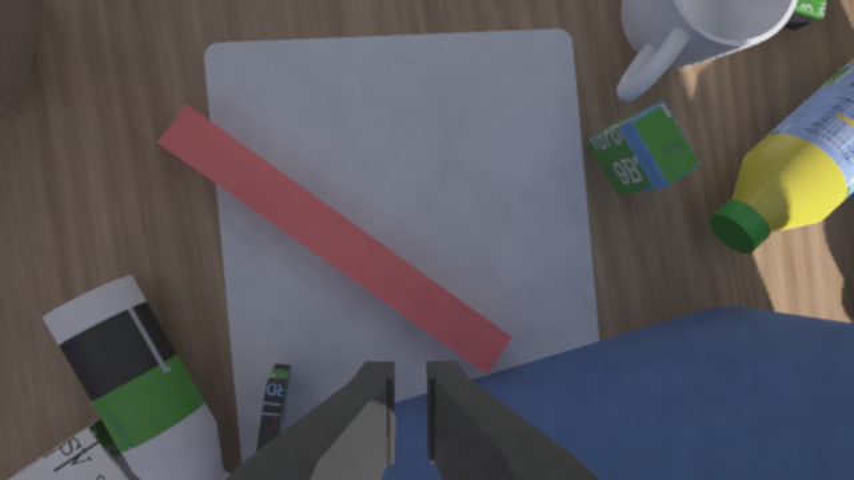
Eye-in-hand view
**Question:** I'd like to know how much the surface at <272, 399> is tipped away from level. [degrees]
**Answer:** approximately 0 deg

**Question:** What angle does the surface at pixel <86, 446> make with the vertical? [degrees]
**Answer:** approximately 90 deg

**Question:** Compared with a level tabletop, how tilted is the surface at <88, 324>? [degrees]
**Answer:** approximately 3 deg

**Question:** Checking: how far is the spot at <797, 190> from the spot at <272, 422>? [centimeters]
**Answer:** approximately 30.2 cm

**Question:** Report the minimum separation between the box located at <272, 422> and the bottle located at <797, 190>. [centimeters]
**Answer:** approximately 25.5 cm

